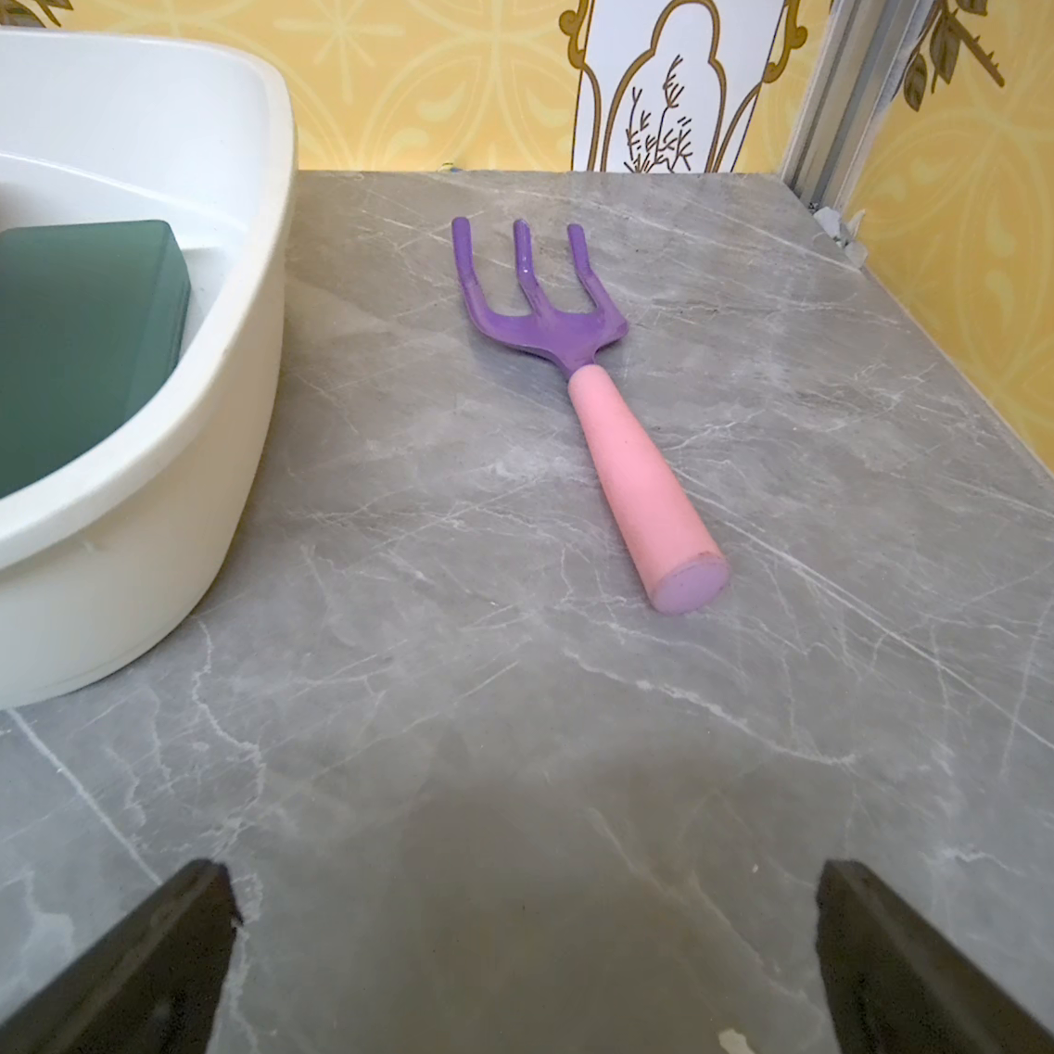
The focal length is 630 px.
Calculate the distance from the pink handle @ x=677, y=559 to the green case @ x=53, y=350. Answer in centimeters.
The estimated distance from the green case @ x=53, y=350 to the pink handle @ x=677, y=559 is 22 cm.
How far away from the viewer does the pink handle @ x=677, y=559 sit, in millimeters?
The pink handle @ x=677, y=559 sits 191 mm from the camera.
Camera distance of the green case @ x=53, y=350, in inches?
The camera is separated from the green case @ x=53, y=350 by 9 in.
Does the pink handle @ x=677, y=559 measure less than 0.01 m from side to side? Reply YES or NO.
NO.
